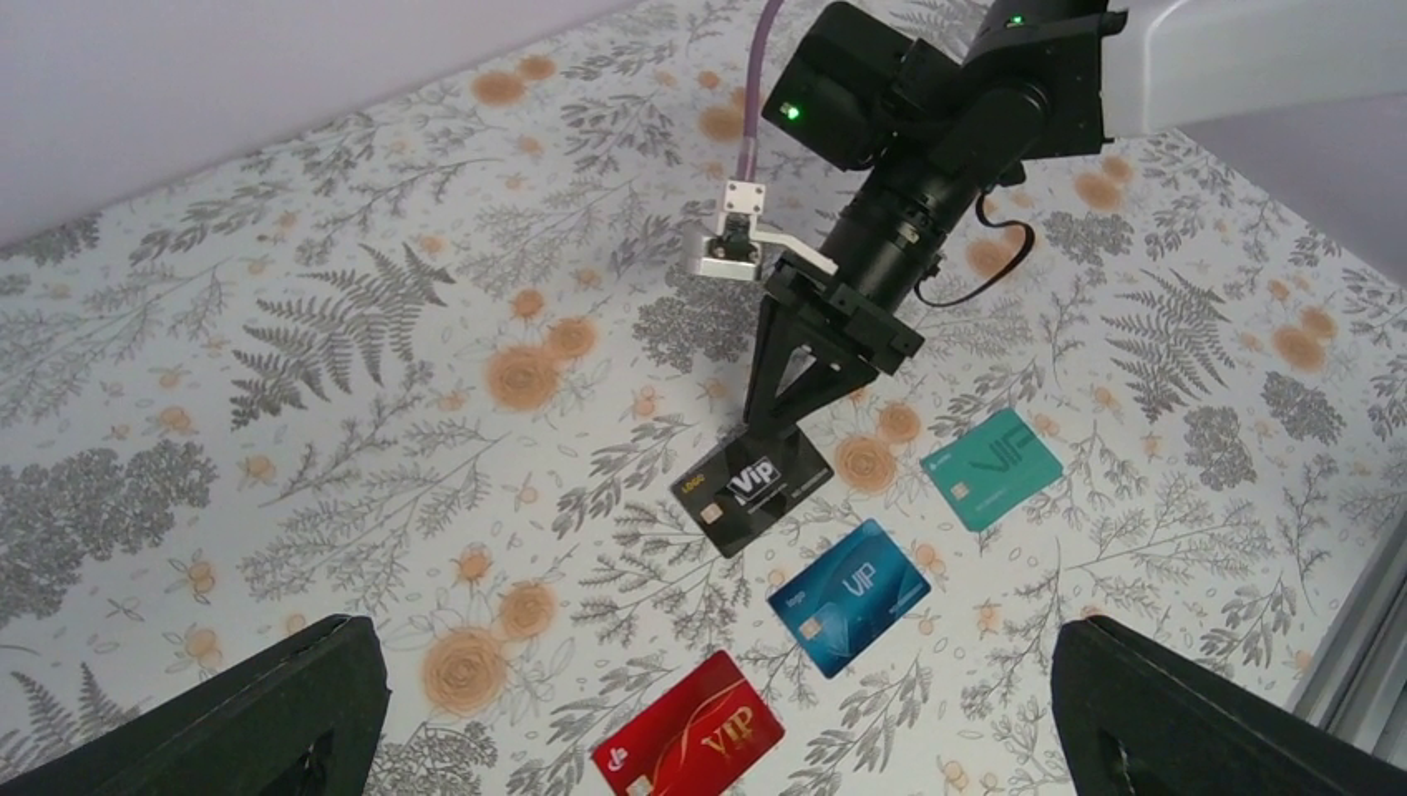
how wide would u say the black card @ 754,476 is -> 5.6 cm
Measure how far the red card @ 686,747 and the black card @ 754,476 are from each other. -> 15.4 cm
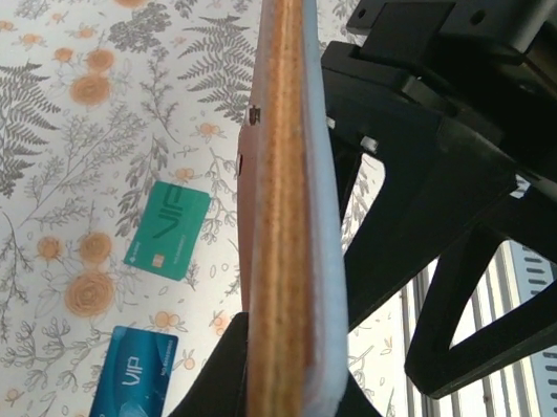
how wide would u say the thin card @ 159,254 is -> 5.3 cm
